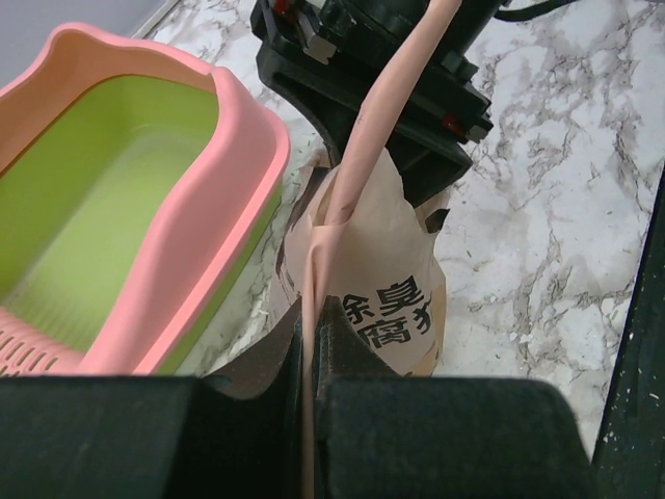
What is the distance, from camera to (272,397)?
0.060 metres

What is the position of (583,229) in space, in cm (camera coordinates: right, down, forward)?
(24.5, -2.6, 40.1)

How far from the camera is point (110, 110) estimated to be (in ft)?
1.578

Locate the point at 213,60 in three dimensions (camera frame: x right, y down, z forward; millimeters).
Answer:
(-175, -277, 577)

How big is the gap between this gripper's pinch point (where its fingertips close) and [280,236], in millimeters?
298

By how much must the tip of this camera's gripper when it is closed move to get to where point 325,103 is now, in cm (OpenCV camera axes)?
(0.3, -7.7, 0.7)

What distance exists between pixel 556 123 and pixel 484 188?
0.404 ft

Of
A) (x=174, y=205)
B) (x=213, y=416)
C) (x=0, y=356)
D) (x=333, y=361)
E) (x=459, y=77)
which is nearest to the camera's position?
(x=213, y=416)

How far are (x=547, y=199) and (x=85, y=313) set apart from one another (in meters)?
0.496

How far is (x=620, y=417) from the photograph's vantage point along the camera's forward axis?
329mm

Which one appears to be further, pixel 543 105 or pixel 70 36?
pixel 543 105

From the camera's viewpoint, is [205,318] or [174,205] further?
[205,318]

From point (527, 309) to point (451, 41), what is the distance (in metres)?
0.292

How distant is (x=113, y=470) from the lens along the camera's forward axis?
0.095ft

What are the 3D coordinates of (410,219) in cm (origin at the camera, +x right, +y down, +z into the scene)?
(3.2, -1.5, 17.7)

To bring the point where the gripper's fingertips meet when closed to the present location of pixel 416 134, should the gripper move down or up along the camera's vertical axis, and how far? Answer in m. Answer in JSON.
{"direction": "up", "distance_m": 0.067}

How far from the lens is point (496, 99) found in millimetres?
484

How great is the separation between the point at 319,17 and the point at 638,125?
469 millimetres

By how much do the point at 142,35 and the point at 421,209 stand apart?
63.9cm

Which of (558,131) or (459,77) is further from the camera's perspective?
(558,131)

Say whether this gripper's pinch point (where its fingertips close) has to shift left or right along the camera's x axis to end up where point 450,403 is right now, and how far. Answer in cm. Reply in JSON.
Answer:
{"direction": "right", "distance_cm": 1.6}

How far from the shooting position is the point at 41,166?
1.453 feet

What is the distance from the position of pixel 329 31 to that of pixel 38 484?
132 millimetres

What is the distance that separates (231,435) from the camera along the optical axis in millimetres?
44

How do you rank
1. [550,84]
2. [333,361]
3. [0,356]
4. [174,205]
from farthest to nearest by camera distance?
[550,84] → [0,356] → [174,205] → [333,361]

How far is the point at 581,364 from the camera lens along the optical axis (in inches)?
13.75

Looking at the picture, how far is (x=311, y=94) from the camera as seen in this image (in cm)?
15.2
